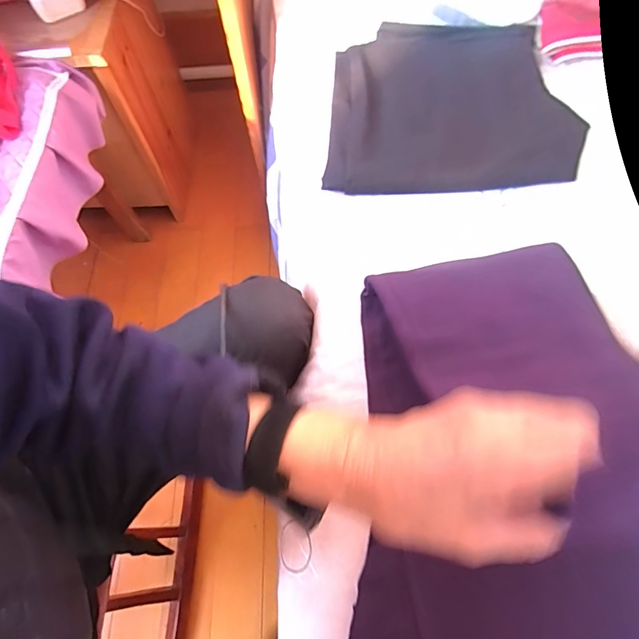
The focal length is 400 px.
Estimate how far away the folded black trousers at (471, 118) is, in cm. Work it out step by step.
Edge pixels: (330, 125), (589, 125)
Physical size ≈ 32.9 cm
Apparent size = 589 − 330 = 259 px
Depth = focal length × physical size ÷ apparent size = 400 × 32.9 ÷ 259 = 50.8 cm
